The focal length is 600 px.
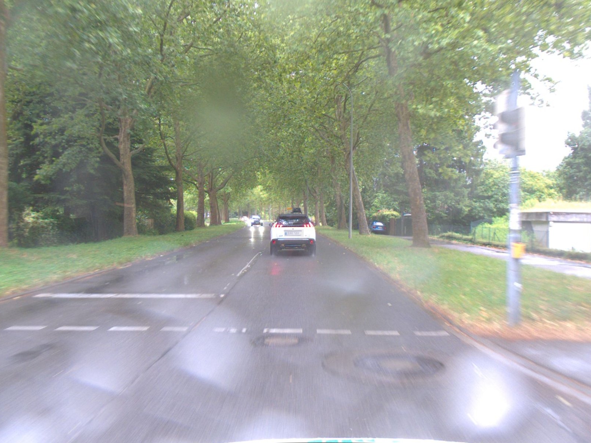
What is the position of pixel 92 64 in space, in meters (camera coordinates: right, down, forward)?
(-5.22, -3.85, 15.55)

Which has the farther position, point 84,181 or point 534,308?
point 84,181

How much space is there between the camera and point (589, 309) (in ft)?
27.5

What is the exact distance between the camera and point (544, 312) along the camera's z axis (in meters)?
8.26

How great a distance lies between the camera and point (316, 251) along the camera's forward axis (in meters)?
22.1

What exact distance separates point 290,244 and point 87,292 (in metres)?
11.2

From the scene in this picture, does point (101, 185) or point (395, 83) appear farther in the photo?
point (101, 185)

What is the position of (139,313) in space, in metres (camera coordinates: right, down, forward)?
(-2.35, 1.33, 9.14)

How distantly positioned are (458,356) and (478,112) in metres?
19.1

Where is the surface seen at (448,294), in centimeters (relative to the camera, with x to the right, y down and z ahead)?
(261, 119, 1009)

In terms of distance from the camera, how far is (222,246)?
1090 inches

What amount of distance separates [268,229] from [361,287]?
1013 cm

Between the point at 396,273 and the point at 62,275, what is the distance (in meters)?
7.80

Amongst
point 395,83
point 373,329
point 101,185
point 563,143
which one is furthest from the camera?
point 563,143

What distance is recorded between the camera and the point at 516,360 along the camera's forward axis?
257 inches

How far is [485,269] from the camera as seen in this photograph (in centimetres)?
1477

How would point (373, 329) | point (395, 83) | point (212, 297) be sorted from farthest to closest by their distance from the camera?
point (395, 83) > point (212, 297) > point (373, 329)

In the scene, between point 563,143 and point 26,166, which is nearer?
point 26,166

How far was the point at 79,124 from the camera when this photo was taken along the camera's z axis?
34007 mm

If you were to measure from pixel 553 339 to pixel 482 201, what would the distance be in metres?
45.2

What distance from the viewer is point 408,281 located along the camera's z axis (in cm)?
1305

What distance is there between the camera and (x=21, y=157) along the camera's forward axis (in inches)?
1666

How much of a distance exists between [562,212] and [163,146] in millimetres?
35698
